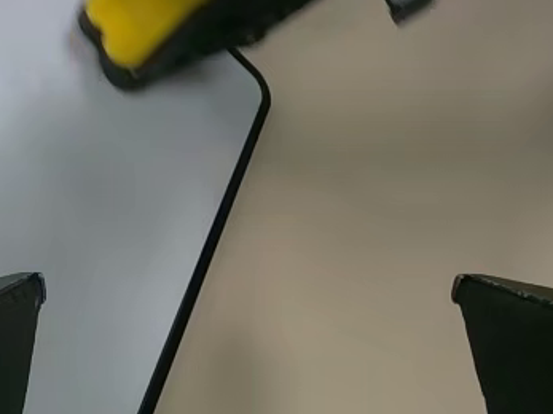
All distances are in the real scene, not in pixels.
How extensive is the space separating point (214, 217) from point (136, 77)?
0.056m

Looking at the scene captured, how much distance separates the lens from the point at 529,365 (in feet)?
0.281

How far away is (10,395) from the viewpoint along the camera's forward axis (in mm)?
81

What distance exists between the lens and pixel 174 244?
0.685 ft

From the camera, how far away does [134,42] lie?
0.643ft

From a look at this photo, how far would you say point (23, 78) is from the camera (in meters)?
0.193

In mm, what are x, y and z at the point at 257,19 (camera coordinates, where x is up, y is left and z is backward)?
(59, 6, -201)

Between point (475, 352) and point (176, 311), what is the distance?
0.118 m

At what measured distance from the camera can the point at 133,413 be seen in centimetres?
17.8

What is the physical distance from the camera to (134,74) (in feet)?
0.653

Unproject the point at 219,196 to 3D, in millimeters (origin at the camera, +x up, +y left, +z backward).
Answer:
(4, 21, -228)

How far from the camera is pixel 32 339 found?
96 mm

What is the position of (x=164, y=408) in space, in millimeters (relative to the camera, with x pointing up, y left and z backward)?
(-60, 33, -180)

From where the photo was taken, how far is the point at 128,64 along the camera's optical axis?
197mm
